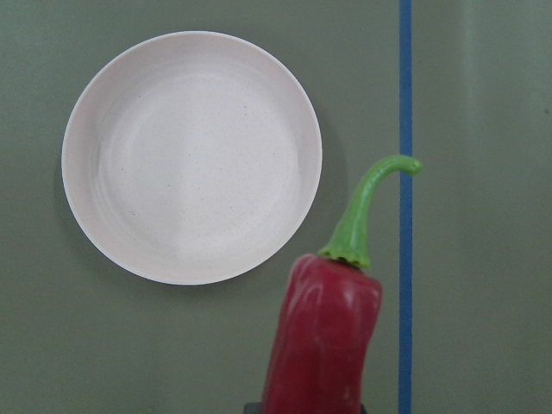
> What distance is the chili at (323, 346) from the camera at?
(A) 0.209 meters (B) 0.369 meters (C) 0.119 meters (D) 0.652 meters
(C) 0.119 meters
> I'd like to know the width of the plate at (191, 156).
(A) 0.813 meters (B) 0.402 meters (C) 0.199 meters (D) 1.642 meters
(C) 0.199 meters
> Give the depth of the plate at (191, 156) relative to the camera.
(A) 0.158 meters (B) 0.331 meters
(B) 0.331 meters
